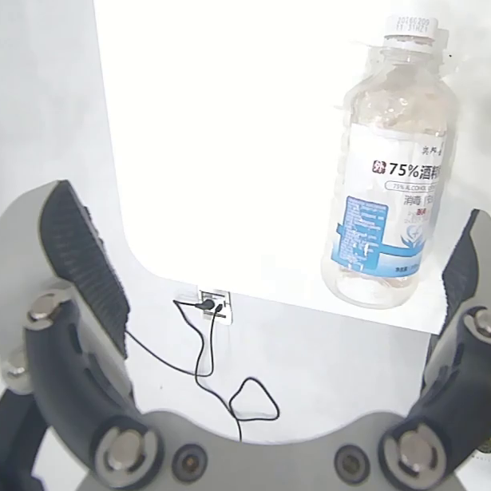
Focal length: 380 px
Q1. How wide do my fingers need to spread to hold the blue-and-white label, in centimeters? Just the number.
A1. 5.3

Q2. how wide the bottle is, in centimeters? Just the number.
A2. 5.8

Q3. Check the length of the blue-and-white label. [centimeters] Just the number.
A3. 8.7

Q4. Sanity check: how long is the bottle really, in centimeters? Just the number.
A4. 17.7

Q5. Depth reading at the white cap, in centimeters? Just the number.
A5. 21.4

